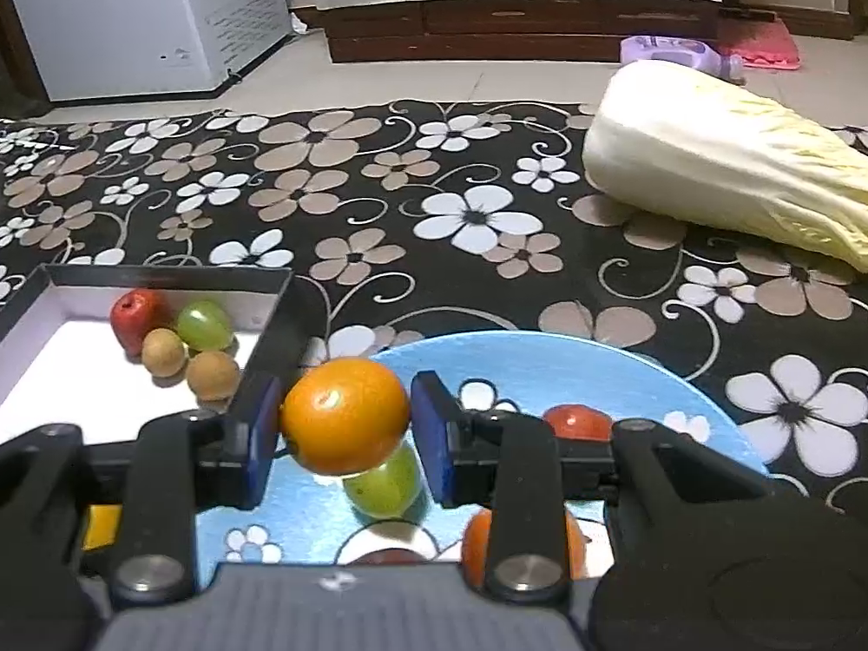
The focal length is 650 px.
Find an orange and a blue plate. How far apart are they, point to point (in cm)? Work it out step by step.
Orange: pixel (347, 410), depth ≈ 13.0 cm
Blue plate: pixel (304, 521), depth ≈ 23.4 cm
Gap in the image plane ≈ 7.8 cm
Depth gap = 23.4 - 13.0 = 10.4 cm
Distance = √(gap in the image plane² + depth gap²) = √(7.8² + 10.4²) = 13.0 cm
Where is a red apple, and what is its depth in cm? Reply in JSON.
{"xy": [140, 309], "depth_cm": 33.1}
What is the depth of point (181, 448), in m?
0.086
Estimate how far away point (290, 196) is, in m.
0.462
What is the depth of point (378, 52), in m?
1.923
